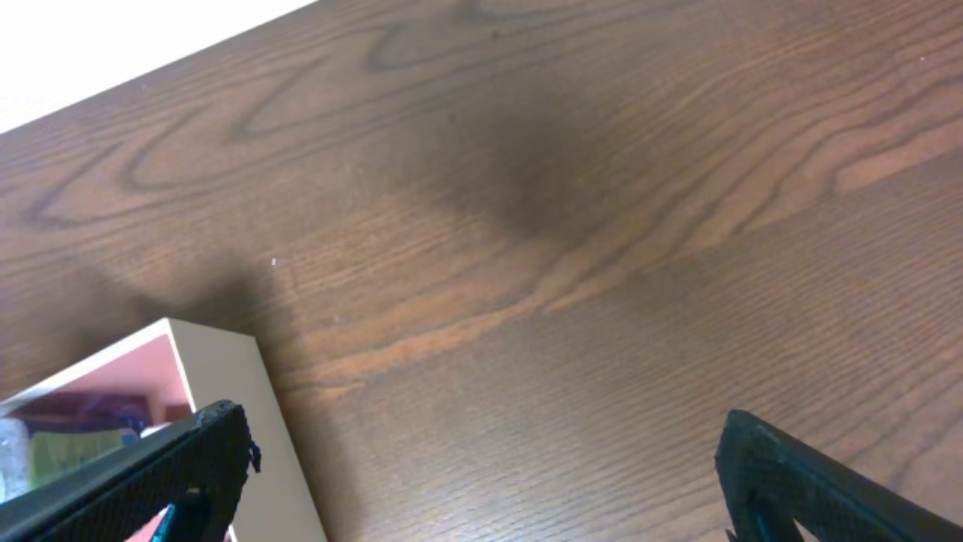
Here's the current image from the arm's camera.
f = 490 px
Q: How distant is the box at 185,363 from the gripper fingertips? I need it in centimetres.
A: 25 centimeters.
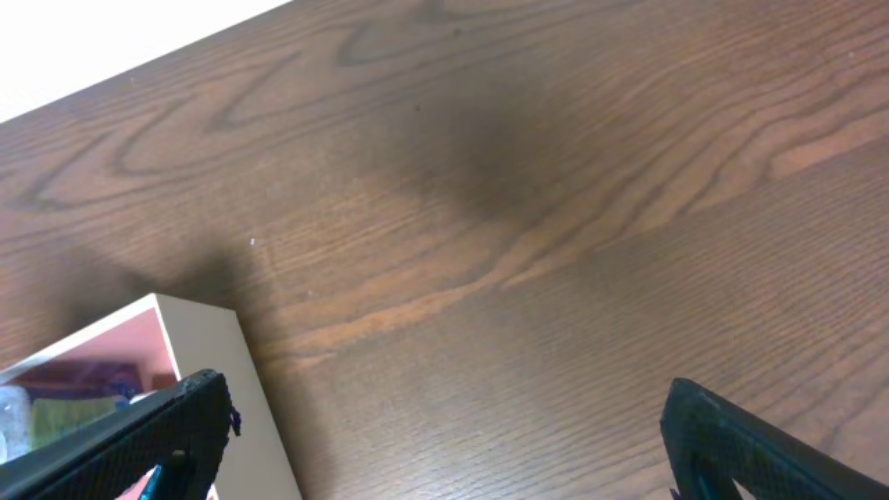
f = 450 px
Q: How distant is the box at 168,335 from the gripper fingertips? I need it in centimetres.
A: 25 centimeters.
